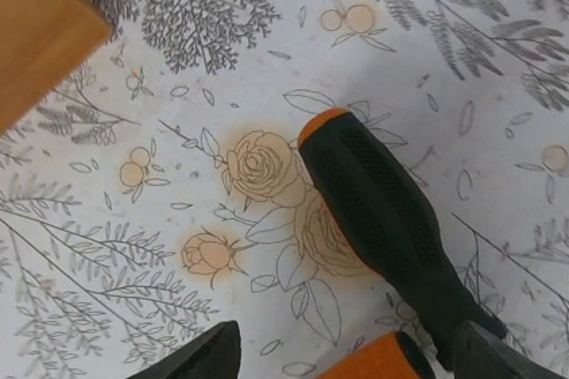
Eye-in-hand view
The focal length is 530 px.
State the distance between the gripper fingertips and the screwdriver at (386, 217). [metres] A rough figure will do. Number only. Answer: 0.04
